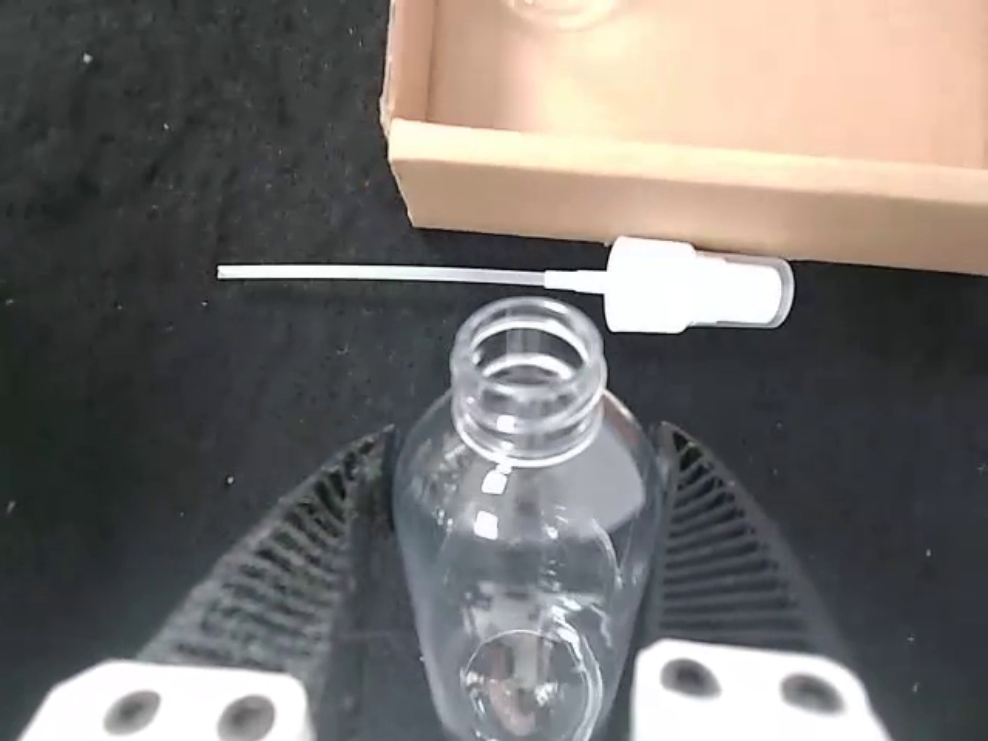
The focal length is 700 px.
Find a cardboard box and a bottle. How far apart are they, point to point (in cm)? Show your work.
Cardboard box: at (805, 130), depth: about 18.5 cm
Bottle: at (530, 490), depth: about 10.6 cm
Difference across the image: about 11.1 cm
Depth difference = 18.5 - 10.6 = 7.9 cm
Distance = sqrt(difference across the image^2 + depth difference^2) = sqrt(11.1^2 + 7.9^2) = 13.6 cm
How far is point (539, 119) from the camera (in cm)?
18.4
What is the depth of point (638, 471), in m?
0.113
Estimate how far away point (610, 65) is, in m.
0.186
